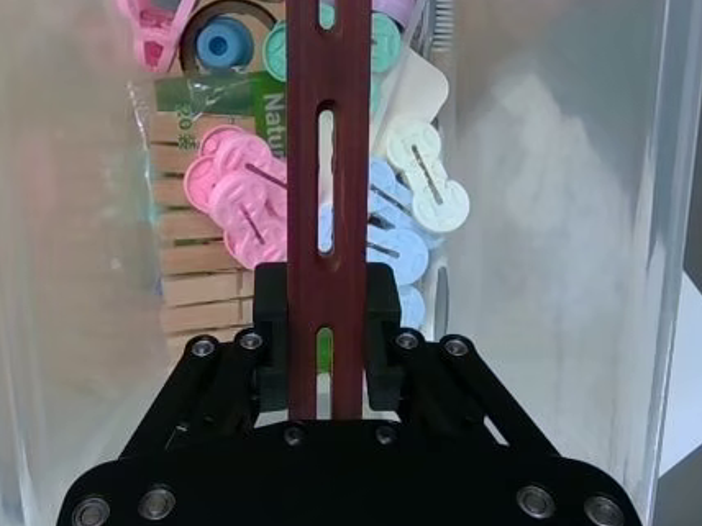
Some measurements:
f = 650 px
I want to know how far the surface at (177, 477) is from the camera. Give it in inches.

4.5 in from the camera.

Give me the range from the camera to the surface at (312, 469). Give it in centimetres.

I'd estimate 11.7 cm.

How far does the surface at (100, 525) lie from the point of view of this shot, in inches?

Close to 4.1 in.

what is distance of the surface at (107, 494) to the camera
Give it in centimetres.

Estimated at 10.9 cm.

